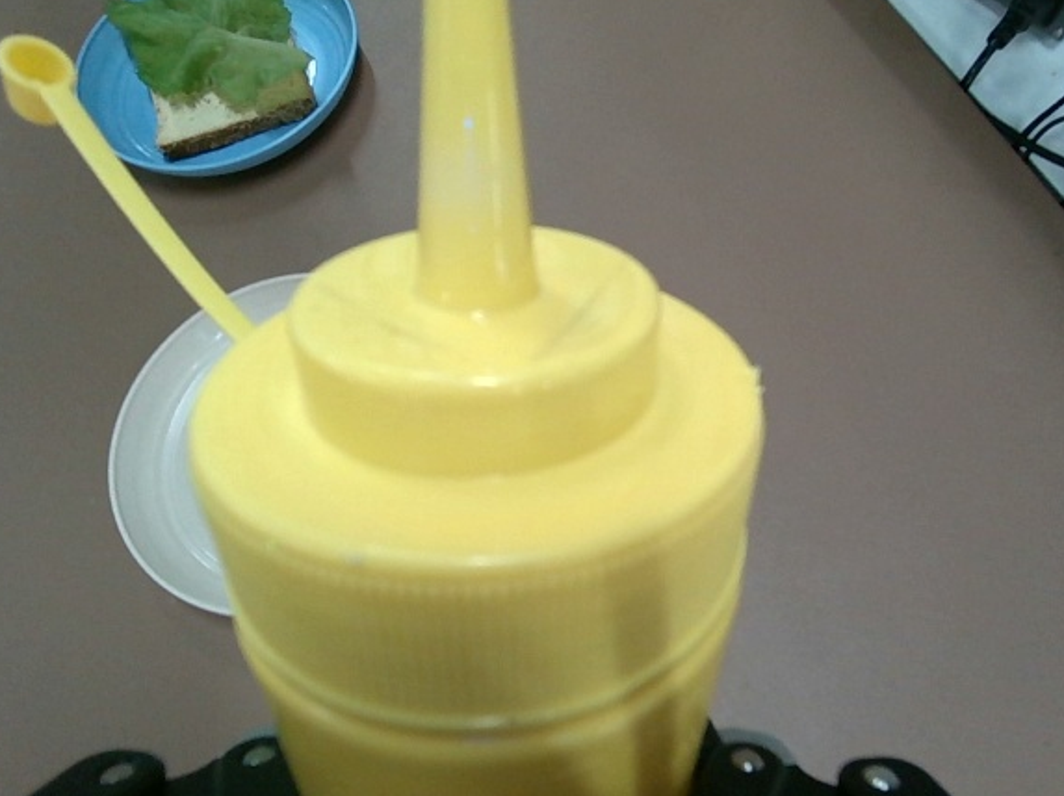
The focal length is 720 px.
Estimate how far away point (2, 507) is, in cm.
41.1
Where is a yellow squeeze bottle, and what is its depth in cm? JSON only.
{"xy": [474, 537], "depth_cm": 6.2}
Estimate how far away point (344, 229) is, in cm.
46.6
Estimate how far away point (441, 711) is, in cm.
6.8
